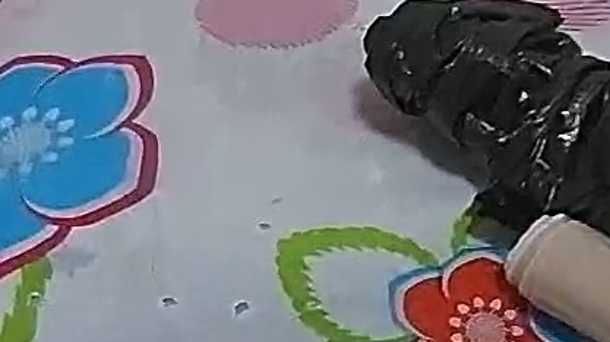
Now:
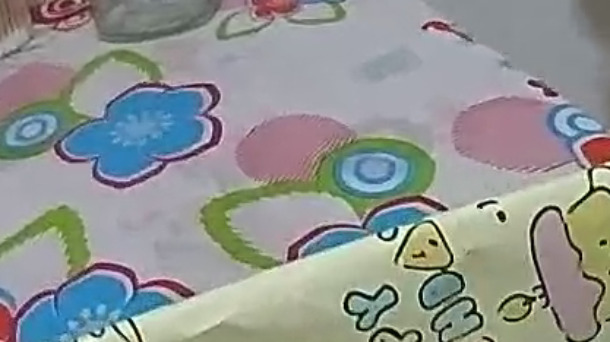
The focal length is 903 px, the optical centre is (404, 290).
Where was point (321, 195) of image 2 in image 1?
out of view
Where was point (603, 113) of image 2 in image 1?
out of view
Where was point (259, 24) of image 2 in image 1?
out of view
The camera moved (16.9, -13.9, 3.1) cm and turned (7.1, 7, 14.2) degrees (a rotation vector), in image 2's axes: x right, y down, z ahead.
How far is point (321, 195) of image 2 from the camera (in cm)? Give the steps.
Match in image 1: out of view, so can't triangulate
Depth: about 36.6 cm
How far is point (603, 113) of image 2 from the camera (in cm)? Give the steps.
Match in image 1: out of view, so can't triangulate
Depth: about 93.4 cm
